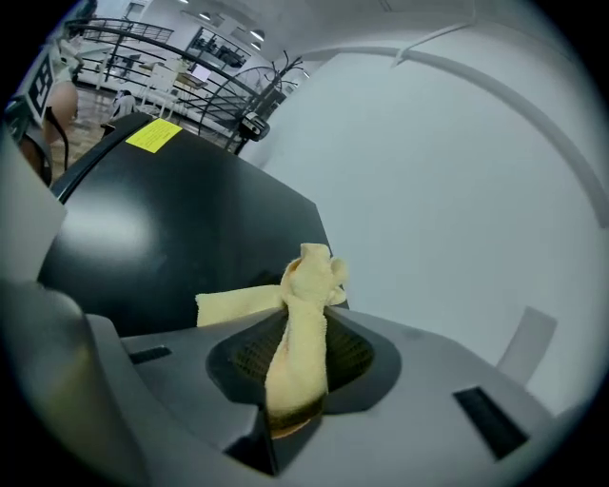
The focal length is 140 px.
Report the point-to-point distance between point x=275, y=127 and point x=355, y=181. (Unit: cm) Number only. 113.4
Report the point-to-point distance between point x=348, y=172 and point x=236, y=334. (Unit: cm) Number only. 65.4
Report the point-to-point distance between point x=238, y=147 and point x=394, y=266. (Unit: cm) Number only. 130.7
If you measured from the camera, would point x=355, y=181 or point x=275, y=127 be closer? point x=355, y=181
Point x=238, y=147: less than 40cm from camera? No
